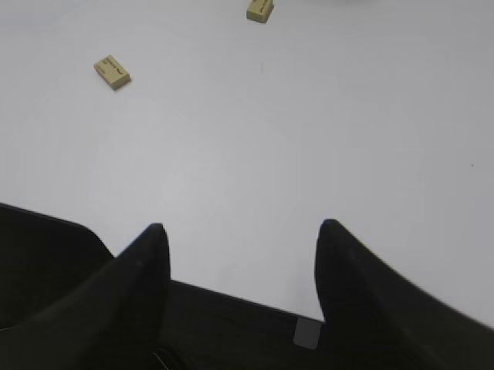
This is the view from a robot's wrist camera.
In this picture, how far from the camera is the eraser near (109, 68)? Reply in plain English.

In this image, the depth of the eraser near (109, 68) is roughly 38.0 cm.

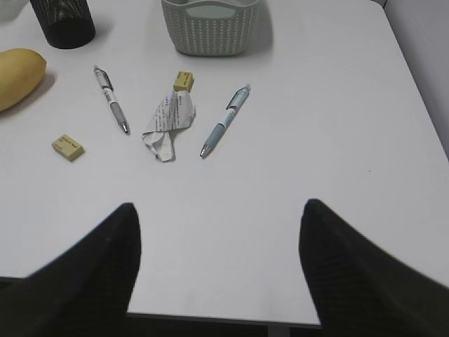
In this picture, how far from the camera is the paper near (175, 112)? Reply in plain English.

In this image, the depth of the paper near (175, 112) is roughly 43.1 cm.

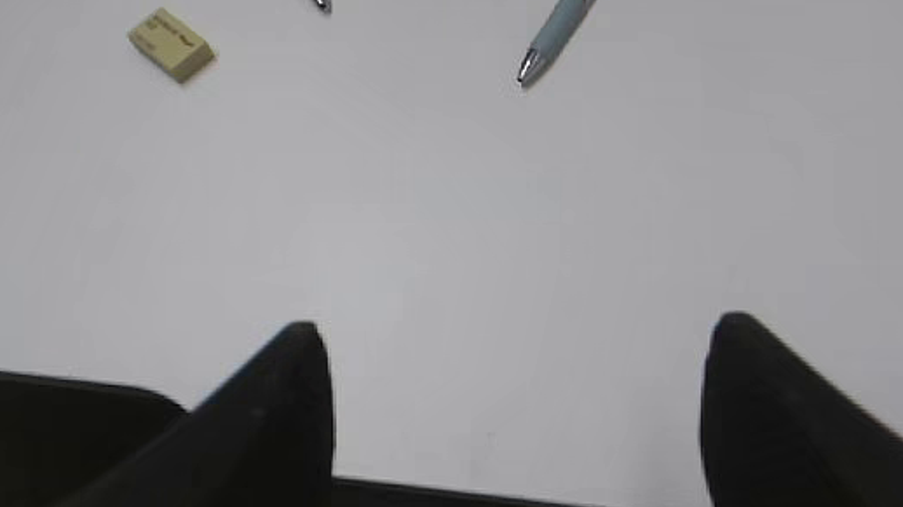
In this picture, how far from the camera is the eraser near (164, 37)? Reply in plain English.

In this image, the depth of the eraser near (164, 37) is roughly 38.8 cm.

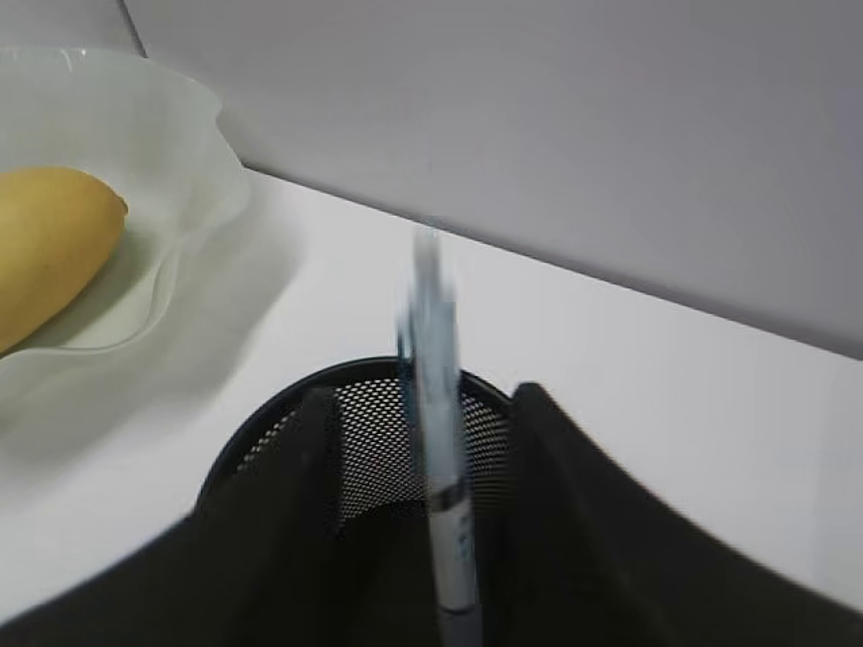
In this picture, how far from the camera is the mango? Reply in plain English.

In this image, the depth of the mango is roughly 27.7 cm.

